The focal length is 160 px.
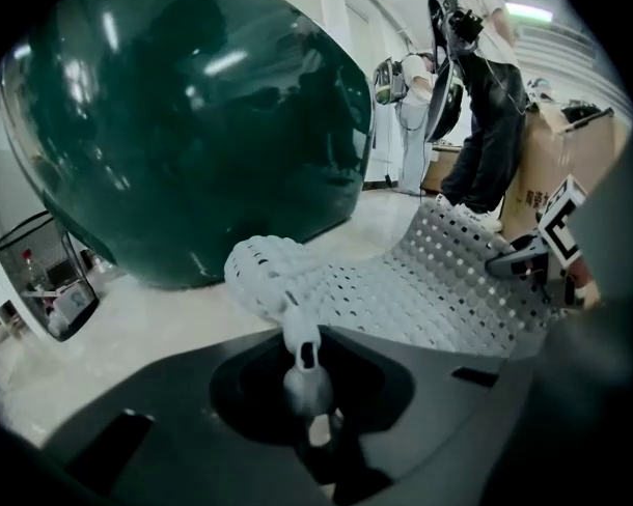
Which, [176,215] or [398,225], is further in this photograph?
[398,225]

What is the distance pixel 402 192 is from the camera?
1445 mm

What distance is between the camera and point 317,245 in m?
0.432

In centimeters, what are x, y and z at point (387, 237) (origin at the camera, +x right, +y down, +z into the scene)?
(22.4, -4.7, 47.0)

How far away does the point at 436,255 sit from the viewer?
0.922 ft

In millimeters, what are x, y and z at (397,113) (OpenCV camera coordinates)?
(771, -1291, 1070)

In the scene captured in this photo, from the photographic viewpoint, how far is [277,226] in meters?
0.327

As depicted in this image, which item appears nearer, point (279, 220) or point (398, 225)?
point (279, 220)

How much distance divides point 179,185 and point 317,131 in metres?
0.282

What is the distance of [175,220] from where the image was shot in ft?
0.596

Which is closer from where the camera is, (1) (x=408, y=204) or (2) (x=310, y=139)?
(2) (x=310, y=139)

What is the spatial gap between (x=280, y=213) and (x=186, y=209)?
0.178 metres

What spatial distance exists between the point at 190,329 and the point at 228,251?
15.3 centimetres

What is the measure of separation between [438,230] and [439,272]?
0.087m

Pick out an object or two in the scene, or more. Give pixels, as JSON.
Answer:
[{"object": "dark-framed basket", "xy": [35, 265]}]

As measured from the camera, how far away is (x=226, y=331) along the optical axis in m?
0.205

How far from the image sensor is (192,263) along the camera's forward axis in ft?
0.782

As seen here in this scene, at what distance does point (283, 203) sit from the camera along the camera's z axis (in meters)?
0.313
